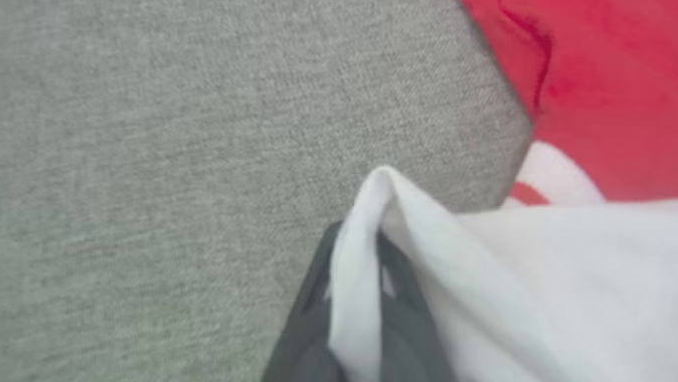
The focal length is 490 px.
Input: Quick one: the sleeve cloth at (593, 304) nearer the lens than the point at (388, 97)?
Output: yes
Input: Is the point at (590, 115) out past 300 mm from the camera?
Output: no
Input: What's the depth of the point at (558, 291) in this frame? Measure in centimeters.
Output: 8.8 cm
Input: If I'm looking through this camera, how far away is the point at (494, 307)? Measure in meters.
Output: 0.083 m
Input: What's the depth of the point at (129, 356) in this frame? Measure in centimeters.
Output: 9.3 cm
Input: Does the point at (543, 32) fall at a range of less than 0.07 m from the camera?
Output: no
